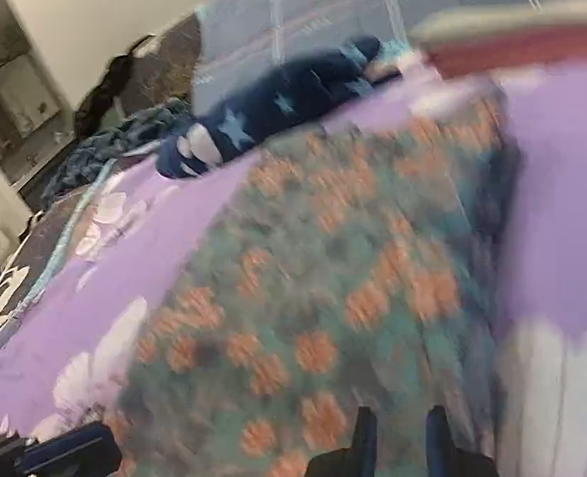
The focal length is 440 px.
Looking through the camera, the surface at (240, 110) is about 20.8 in away.
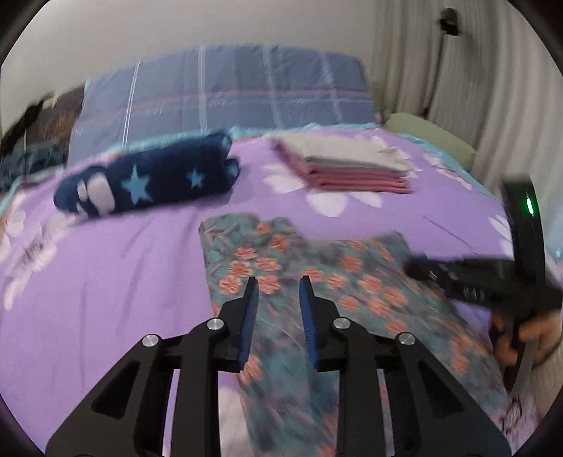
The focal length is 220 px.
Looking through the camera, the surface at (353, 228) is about 10.5 in away.
